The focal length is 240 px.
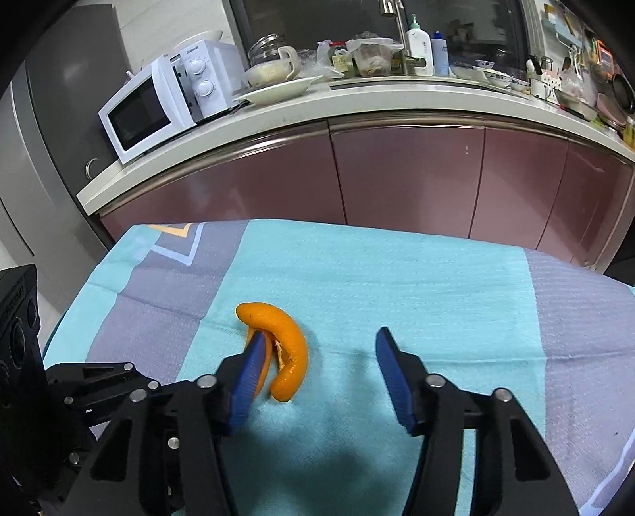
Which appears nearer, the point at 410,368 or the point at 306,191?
the point at 410,368

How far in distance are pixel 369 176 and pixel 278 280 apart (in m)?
0.374

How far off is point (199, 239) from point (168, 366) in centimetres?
15.4

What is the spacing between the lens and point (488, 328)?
12.6 cm

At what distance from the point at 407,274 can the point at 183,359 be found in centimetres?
18.1

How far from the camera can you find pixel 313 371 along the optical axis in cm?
13.8

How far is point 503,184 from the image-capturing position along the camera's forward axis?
0.454 meters

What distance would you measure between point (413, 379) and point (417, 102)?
0.482m

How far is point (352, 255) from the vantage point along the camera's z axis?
0.191 metres

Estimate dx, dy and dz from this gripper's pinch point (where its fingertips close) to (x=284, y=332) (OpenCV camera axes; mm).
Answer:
(-20, -5, 2)

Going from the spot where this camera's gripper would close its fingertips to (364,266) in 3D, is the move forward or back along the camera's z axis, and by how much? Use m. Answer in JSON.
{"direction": "forward", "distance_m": 0.052}

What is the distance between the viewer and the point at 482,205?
50.0cm

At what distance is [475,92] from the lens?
32.8 cm

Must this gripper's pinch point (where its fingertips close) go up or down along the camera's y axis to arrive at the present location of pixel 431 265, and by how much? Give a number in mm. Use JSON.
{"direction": "up", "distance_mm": 43}

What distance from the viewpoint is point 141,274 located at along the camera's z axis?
25.0 cm

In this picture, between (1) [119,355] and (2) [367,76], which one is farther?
(2) [367,76]

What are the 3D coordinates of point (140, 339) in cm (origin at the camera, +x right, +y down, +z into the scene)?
(-16.9, 6.2, 18.0)

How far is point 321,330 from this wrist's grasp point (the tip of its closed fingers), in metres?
0.026

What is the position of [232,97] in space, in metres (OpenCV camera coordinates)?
(-0.247, -0.508, 0.532)

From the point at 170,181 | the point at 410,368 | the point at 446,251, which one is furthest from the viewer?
the point at 170,181

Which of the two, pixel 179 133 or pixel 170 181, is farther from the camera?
pixel 179 133

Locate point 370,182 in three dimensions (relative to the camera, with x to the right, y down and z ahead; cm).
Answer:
(10.9, -19.3, 48.0)

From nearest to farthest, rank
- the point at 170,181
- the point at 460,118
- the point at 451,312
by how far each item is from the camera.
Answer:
1. the point at 451,312
2. the point at 460,118
3. the point at 170,181

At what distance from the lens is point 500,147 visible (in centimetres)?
38.8

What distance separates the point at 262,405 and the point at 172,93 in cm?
70.7

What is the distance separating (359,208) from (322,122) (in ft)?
0.681

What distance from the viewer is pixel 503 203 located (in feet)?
1.613
